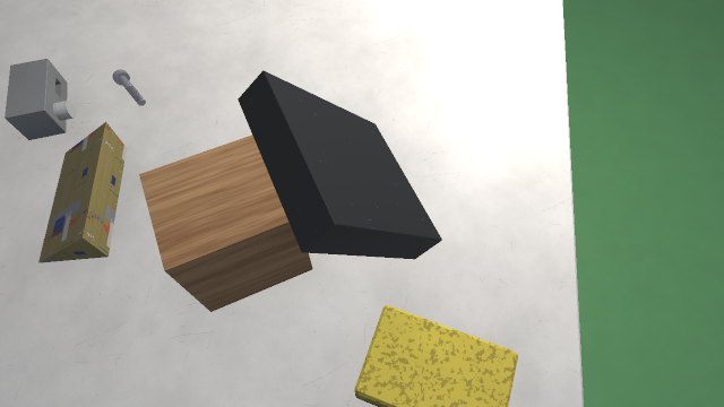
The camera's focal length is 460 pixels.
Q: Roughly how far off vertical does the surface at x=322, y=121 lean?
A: About 40 deg
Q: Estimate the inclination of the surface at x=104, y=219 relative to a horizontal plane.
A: About 90 deg
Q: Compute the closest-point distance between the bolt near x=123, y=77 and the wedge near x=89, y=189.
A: About 0.05 m
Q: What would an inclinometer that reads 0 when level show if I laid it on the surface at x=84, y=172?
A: About 35 deg
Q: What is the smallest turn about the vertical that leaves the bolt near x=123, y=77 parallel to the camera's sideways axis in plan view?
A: About 49 deg
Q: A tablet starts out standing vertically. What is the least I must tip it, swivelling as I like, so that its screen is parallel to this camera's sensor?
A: About 62 deg
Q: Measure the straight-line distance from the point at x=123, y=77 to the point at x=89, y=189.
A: About 0.15 m
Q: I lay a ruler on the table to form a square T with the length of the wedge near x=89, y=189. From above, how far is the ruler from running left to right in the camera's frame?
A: About 6 deg
